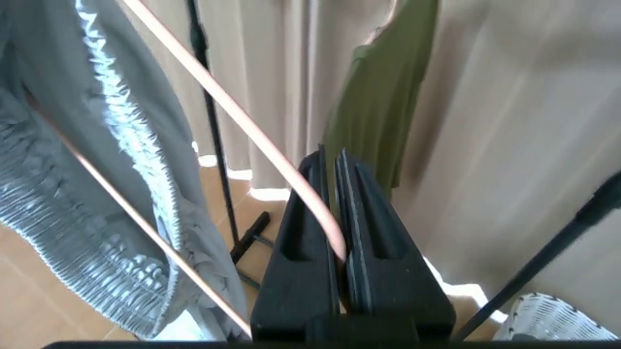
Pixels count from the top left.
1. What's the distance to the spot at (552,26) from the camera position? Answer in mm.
Around 508mm
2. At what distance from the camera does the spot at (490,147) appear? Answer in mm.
Around 709mm
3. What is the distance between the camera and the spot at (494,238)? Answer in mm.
Around 889mm
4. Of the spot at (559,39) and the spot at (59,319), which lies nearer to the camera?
The spot at (559,39)
